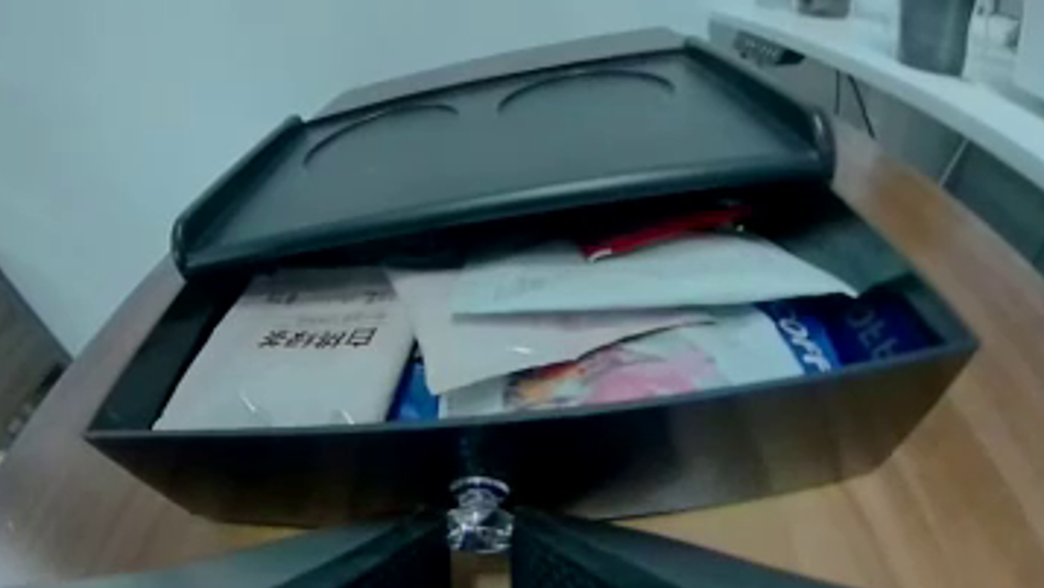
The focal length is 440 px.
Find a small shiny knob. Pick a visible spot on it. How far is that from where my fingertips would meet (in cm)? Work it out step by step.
Where the fingertips would meet: at (450, 510), depth ~ 10.7 cm
Small shiny knob: at (475, 513), depth ~ 11.0 cm
Forward = object depth - fingertip depth = 11.0 - 10.7 = 0.3 cm
Right of the fingertips ~ 0.6 cm
Down from the fingertips ~ 0.2 cm
Distance = sqrt(forward**2 + right**2 + down**2) = sqrt(0.3**2 + 0.6**2 + 0.2**2) = 0.7 cm
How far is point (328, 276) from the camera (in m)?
0.17
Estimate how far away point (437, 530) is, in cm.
10.0
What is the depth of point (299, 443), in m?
0.11
